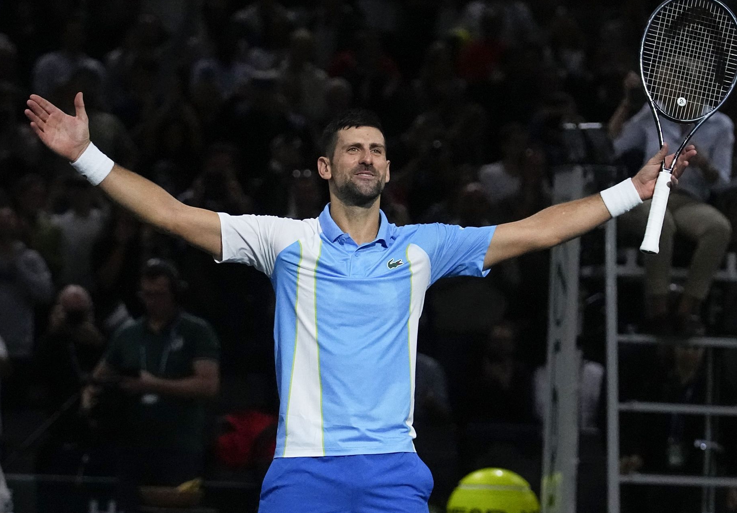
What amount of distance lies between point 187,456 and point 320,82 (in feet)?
21.9

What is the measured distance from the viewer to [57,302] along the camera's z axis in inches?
664

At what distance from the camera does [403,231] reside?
8734mm

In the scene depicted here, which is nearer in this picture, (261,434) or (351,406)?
(351,406)

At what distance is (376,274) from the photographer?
27.4 ft

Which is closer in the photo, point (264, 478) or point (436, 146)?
point (264, 478)

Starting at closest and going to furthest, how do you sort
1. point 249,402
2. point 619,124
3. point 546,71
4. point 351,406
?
point 351,406
point 619,124
point 249,402
point 546,71

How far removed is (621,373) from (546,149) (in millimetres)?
4258

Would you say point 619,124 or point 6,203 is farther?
point 6,203

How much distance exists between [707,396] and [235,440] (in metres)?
3.02

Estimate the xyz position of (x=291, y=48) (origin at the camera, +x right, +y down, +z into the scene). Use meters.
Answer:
(-0.66, -1.79, 21.31)

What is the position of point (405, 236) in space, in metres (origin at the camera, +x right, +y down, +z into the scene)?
(0.13, -0.07, 8.68)

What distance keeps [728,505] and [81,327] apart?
453 centimetres

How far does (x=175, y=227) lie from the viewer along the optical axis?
839 centimetres

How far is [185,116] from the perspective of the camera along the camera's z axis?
20.1 meters

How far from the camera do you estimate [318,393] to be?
8.10 metres

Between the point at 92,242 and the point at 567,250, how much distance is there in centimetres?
578

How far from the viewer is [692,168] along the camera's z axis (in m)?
13.9

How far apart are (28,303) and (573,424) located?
563cm

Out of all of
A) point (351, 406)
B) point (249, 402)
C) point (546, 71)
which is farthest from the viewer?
point (546, 71)

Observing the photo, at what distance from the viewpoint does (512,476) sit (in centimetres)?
1336

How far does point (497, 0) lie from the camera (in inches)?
950

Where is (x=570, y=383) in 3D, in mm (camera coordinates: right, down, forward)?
(1102, 690, 13508)
